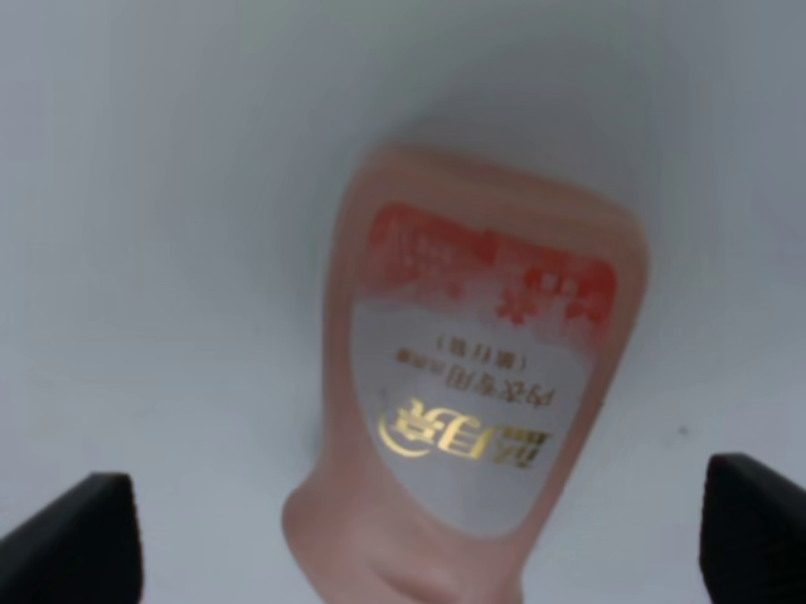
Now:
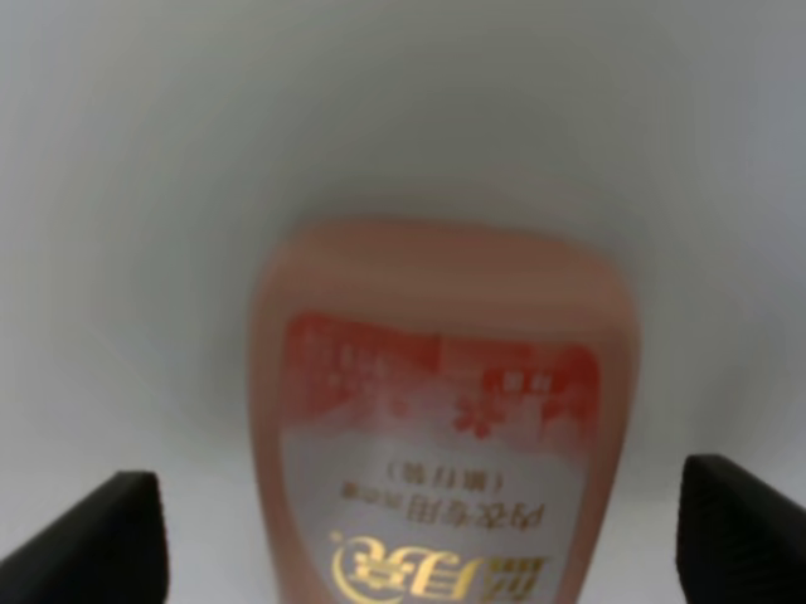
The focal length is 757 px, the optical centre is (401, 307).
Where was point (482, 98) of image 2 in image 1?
[553, 71]
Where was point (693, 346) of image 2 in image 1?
[690, 303]
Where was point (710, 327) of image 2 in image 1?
[707, 289]
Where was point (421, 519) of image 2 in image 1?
[456, 386]
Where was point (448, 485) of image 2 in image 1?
[483, 360]
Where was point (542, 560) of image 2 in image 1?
[545, 435]
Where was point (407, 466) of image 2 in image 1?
[453, 340]
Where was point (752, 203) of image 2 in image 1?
[757, 190]
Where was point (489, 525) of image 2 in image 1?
[509, 399]
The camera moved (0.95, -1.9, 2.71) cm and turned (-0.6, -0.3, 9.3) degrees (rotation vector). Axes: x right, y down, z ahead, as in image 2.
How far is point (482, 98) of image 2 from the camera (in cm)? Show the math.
Match in image 1: (553, 71)
Lens distortion: small
Corrected for the turn = (553, 71) rotated by (0.6, 0.3, -9.3) degrees = (517, 40)
Parallax in y = 40 − 98 = -58 px
Pixels from centre = 40 − 307 = -267 px
Depth = (focal length × move down − pixels from centre × move ahead) ÷ parallax = (757 × (-1.9) − (-267) × 2.71) ÷ (-58) = (-1438.3 − (-723.57)) ÷ (-58) = -714.73 ÷ (-58) = 12.3 cm
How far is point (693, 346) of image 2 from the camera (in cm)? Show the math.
Match in image 1: (690, 303)
Lens distortion: small
Corrected for the turn = (690, 303) rotated by (0.6, 0.3, -9.3) degrees = (690, 248)
Parallax in y = 248 − 346 = -98 px
Pixels from centre = 248 − 307 = -59 px
Depth = (focal length × move down − pixels from centre × move ahead) ÷ parallax = (757 × (-1.9) − (-59) × 2.71) ÷ (-98) = (-1438.3 − (-159.89)) ÷ (-98) = -1278.41 ÷ (-98) = 13.0 cm
